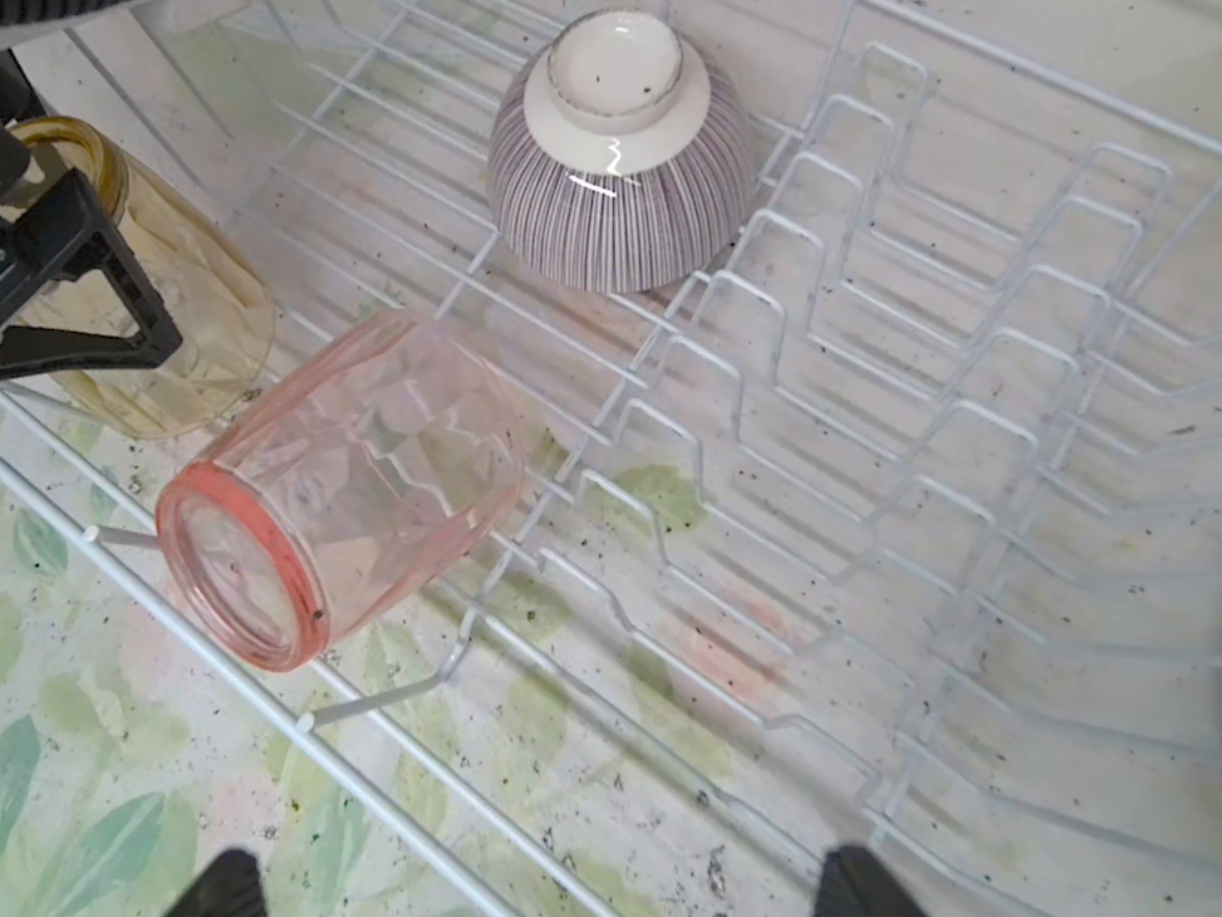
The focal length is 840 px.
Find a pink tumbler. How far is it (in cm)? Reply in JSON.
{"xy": [357, 481], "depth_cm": 23.8}
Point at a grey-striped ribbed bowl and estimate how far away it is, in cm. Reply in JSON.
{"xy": [642, 230], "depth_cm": 31.4}
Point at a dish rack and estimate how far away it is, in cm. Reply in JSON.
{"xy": [952, 471], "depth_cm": 32.5}
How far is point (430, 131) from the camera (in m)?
0.412
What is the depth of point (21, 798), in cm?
32.3
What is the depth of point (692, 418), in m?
0.344
